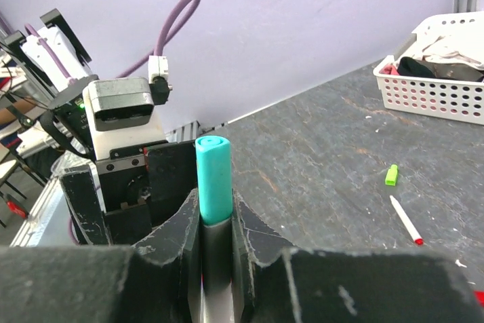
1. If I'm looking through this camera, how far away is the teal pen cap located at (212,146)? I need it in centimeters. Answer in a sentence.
Along the camera's viewing axis, the teal pen cap located at (212,146) is 10.2 cm out.
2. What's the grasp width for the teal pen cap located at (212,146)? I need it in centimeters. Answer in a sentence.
Edge to edge, the teal pen cap located at (212,146) spans 1.2 cm.
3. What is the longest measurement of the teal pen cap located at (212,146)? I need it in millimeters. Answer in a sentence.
The length of the teal pen cap located at (212,146) is about 32 mm.
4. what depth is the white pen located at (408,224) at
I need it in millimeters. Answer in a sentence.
The range from the camera to the white pen located at (408,224) is 390 mm.
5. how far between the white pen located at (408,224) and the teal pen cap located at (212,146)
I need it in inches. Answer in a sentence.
The actual distance between the white pen located at (408,224) and the teal pen cap located at (212,146) is close to 15.5 in.
